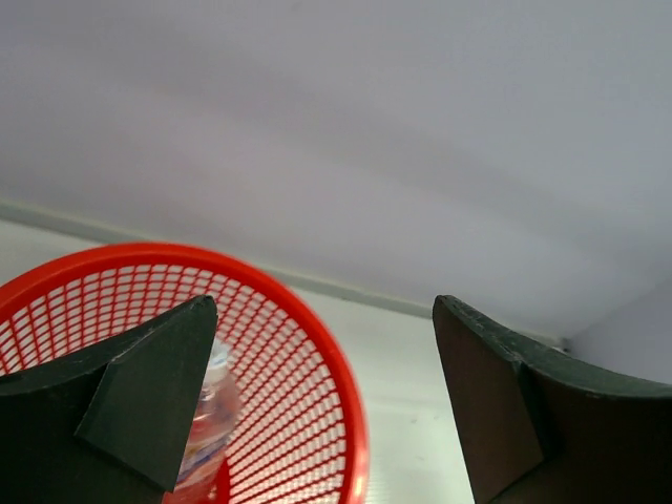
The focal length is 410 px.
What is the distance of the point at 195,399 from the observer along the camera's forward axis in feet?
0.43

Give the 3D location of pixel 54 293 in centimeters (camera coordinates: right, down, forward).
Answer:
(-19.1, 2.4, 27.3)

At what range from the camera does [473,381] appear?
0.11 meters

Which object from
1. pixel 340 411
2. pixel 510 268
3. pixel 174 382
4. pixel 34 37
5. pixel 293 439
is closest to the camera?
pixel 174 382

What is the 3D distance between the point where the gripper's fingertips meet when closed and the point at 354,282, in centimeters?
55.2

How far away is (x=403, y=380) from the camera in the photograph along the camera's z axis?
63.0cm

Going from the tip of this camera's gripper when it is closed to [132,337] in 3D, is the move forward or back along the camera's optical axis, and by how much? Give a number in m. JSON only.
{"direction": "back", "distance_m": 0.050}

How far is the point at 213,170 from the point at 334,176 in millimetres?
153

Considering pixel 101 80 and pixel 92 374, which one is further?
pixel 101 80

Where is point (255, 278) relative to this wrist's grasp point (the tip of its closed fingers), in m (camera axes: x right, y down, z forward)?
(-0.061, 0.000, 0.181)

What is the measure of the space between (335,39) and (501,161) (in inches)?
10.70

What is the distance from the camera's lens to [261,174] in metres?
0.52

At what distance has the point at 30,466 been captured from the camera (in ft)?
0.20

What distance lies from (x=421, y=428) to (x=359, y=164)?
15.00 inches

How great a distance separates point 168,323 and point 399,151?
452 mm

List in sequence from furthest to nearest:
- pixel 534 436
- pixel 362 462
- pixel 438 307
1. pixel 362 462
2. pixel 438 307
3. pixel 534 436

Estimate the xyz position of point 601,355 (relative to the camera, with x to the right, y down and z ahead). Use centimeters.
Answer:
(57.6, 21.4, 89.4)

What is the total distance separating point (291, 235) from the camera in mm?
606

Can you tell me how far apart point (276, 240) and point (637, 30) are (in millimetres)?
498

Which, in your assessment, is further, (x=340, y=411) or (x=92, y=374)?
(x=340, y=411)

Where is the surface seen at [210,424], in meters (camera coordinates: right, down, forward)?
(-0.093, 0.121, 0.297)

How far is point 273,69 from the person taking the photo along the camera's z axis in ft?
1.41

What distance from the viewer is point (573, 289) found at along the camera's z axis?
0.78 meters

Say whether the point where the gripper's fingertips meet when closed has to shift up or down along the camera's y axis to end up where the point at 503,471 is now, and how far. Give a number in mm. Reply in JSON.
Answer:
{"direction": "down", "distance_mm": 31}

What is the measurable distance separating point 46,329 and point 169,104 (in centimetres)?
27.8

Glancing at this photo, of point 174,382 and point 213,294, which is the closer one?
point 174,382

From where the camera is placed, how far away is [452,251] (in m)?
0.67
